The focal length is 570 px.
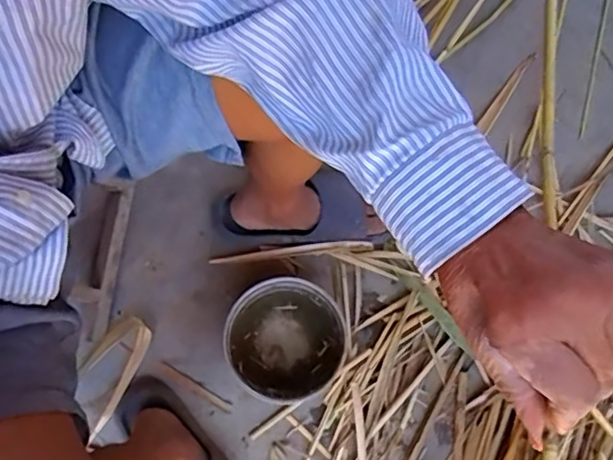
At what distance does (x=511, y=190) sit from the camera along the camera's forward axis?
31.0cm

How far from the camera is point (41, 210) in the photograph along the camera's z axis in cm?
34.5

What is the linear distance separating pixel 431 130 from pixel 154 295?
2.009 ft

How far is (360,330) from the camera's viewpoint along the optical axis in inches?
32.55

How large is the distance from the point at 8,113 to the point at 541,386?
0.333 metres

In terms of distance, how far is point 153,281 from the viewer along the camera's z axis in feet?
2.744

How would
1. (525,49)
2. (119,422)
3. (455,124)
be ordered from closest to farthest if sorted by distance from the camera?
(455,124)
(119,422)
(525,49)

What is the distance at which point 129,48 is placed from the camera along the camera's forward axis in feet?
1.423

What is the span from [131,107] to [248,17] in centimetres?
18.4

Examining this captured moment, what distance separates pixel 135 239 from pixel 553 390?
69.6cm

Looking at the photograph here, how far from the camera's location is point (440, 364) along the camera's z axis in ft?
2.655

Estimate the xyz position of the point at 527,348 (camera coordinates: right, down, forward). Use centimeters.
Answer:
(10.2, 5.5, 26.1)

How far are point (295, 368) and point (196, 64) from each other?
0.510 metres

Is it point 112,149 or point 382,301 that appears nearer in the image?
point 112,149

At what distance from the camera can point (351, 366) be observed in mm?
793

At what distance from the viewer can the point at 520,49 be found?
38.16 inches

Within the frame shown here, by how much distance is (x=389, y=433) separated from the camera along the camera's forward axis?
0.788 meters

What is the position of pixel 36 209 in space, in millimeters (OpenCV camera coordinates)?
(-163, -13, 340)

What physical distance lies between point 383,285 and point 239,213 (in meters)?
0.238

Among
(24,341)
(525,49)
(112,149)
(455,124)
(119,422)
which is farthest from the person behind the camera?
(525,49)

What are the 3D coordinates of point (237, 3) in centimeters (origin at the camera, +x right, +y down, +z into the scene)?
(-4.1, -13.4, 33.5)

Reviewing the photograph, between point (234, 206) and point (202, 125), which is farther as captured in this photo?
point (234, 206)

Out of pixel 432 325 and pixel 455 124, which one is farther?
pixel 432 325
